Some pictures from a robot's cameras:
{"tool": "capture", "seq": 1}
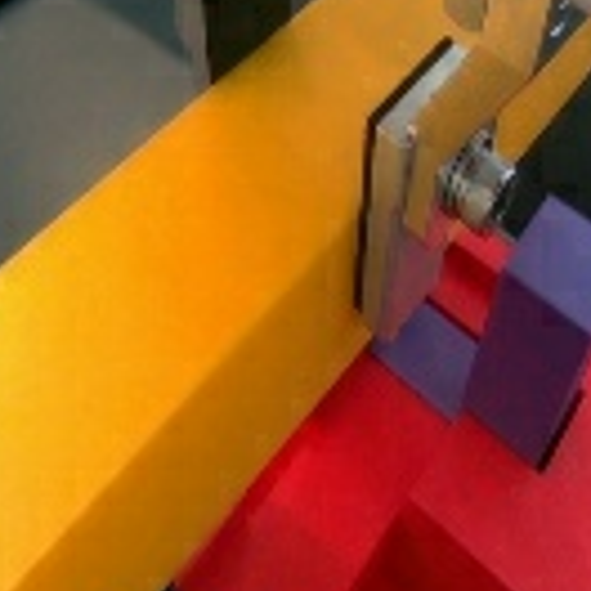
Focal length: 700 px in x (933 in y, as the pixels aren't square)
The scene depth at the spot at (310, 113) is 0.13 meters.
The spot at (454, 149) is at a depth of 0.10 meters.
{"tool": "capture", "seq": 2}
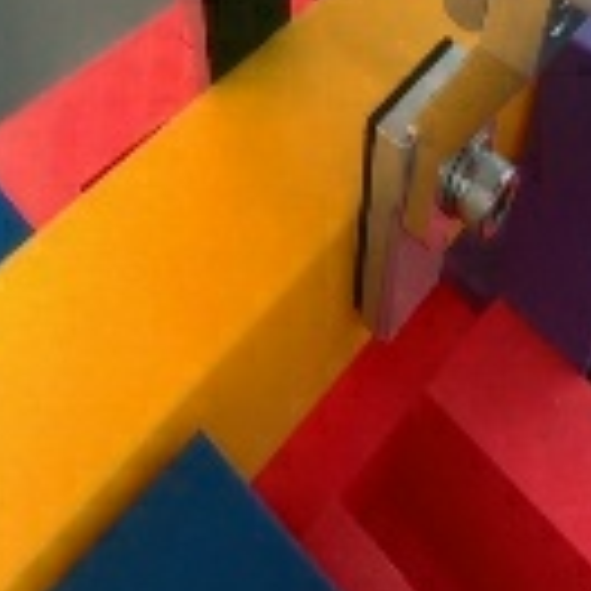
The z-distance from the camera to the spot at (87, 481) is 0.09 meters.
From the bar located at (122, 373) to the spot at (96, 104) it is 0.14 meters.
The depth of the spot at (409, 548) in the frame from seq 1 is 0.24 meters.
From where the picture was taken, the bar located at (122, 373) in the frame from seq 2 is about 0.10 meters away.
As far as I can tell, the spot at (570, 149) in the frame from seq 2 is 0.16 meters from the camera.
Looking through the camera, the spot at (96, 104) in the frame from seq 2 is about 0.22 meters away.
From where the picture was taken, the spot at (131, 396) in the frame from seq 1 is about 0.10 meters away.
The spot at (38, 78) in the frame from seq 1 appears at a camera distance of 0.41 meters.
